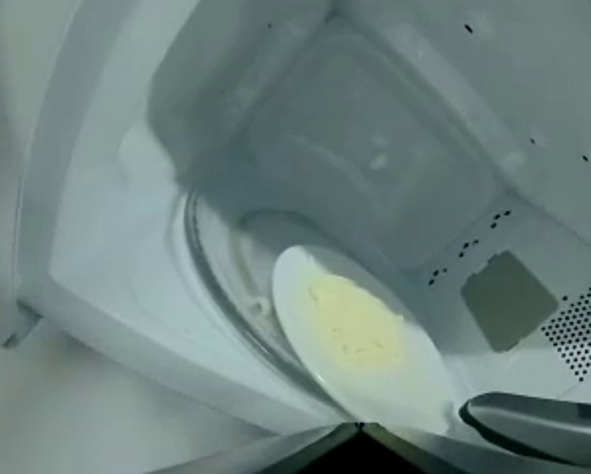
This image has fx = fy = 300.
* **camera range gap the round turntable at (220, 261) over the spot at pixel (105, 435):** 7 cm.
* **camera range gap the spot at pixel (457, 360) over the spot at pixel (145, 281):** 10 cm.
* **camera range gap the spot at pixel (422, 105) over the spot at pixel (252, 395):** 16 cm.
